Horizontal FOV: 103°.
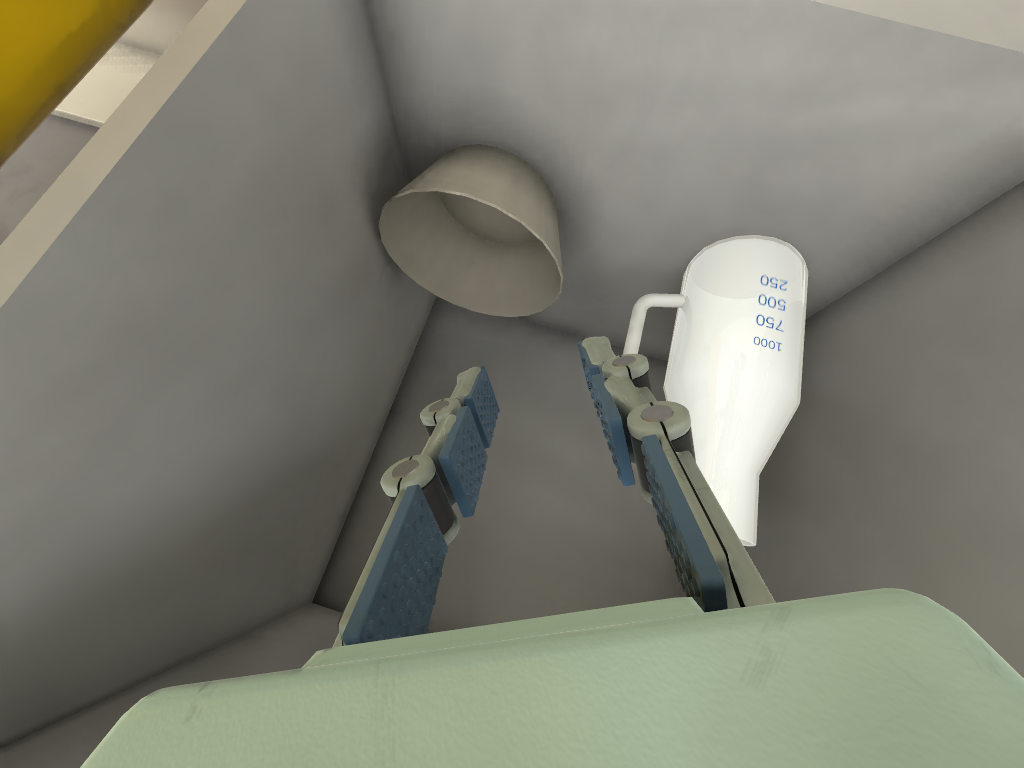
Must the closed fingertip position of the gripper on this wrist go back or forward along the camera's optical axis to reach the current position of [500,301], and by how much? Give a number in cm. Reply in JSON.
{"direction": "forward", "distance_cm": 26.7}

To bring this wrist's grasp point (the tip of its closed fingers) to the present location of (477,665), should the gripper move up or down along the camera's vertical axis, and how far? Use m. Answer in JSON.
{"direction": "down", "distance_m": 0.024}

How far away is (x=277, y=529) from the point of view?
342mm

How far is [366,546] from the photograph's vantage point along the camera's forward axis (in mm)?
487

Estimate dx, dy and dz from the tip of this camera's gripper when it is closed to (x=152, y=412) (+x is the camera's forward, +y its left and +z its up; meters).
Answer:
(0.024, 0.182, -0.008)

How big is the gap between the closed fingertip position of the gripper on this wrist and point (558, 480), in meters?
0.376

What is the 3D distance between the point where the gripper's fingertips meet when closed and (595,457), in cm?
38.9

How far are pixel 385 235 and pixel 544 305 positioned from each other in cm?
15.9

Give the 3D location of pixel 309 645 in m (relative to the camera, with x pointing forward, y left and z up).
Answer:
(0.355, 0.176, -0.228)

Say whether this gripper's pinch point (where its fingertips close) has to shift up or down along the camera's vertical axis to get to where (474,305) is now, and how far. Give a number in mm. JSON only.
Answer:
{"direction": "up", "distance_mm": 91}

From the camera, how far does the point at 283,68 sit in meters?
0.211

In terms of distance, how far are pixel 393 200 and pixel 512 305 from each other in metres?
0.160

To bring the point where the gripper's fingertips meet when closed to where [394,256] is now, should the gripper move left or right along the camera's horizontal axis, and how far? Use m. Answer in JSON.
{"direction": "left", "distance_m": 0.123}

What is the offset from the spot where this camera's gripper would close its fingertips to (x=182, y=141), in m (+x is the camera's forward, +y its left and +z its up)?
(0.001, 0.149, 0.107)

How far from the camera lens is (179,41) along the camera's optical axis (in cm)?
17.1

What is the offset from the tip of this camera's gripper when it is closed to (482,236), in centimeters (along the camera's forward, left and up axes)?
(26.9, 4.2, 16.4)

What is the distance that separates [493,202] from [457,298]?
164 millimetres

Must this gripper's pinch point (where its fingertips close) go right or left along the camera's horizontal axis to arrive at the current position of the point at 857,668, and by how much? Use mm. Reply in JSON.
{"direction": "right", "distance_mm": 18}

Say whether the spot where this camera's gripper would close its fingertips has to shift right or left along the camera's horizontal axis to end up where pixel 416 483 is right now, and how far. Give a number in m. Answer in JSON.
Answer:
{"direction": "left", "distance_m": 0.037}

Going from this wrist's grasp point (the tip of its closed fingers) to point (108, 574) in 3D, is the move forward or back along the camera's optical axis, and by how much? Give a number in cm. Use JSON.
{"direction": "forward", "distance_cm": 2.6}
